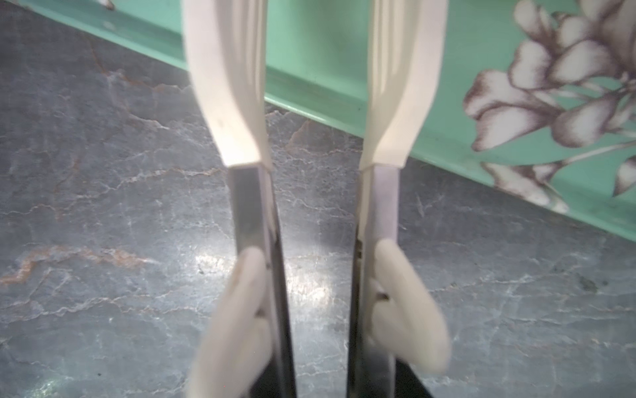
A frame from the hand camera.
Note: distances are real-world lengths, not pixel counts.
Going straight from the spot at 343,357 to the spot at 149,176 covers 157 millimetres.
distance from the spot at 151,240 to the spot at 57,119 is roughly 85 millimetres
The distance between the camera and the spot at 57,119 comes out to 132 millimetres.
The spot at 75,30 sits 122 millimetres from the camera.
